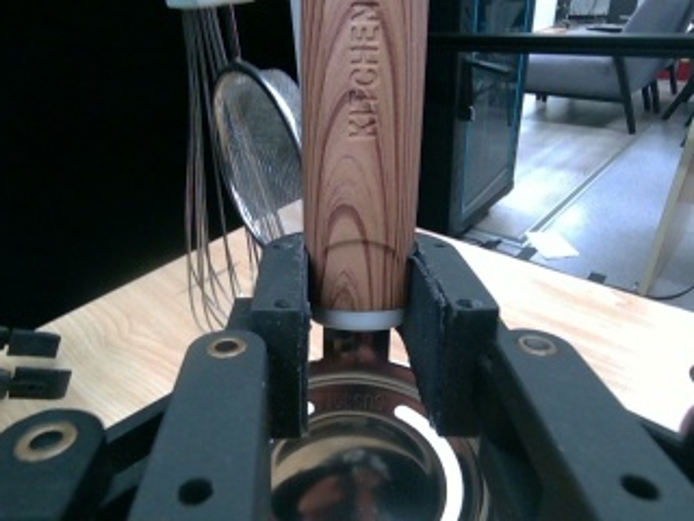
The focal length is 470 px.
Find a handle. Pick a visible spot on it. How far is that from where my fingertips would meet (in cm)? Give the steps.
Where the fingertips would meet: pixel (365, 296), depth ≈ 11.2 cm
Handle: pixel (363, 131), depth ≈ 9.1 cm
Ahead = object depth - fingertip depth = 9.1 - 11.2 = -2.1 cm
Right of the fingertips ≈ -0.2 cm
Down from the fingertips ≈ -3.3 cm
Total distance = sqrt(ahead^2 + right^2 + down^2) = sqrt((-2.1)^2 + (-0.2)^2 + (-3.3)^2) = 3.9 cm
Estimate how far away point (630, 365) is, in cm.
38.8
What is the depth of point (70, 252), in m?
1.177
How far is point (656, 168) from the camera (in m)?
2.275
